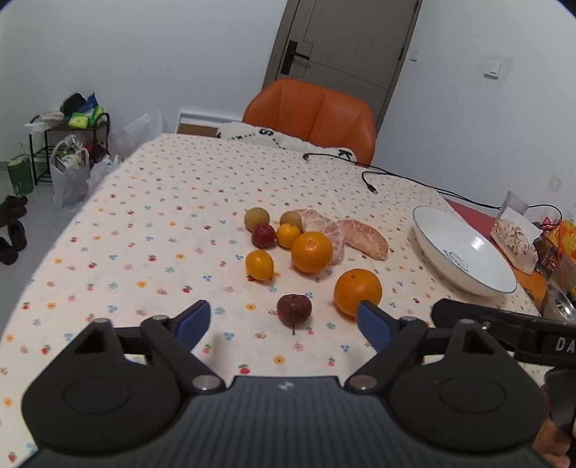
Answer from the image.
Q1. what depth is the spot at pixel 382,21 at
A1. approx. 125.4 centimeters

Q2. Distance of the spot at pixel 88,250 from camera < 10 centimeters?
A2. no

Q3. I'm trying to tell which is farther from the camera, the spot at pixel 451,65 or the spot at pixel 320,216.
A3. the spot at pixel 451,65

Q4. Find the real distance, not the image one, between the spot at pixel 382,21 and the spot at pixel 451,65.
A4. approx. 61.1 centimeters

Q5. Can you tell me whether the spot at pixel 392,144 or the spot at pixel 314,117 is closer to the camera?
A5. the spot at pixel 314,117

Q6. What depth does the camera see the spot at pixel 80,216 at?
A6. approx. 22.2 centimeters

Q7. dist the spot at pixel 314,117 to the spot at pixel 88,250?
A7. approx. 89.4 centimeters

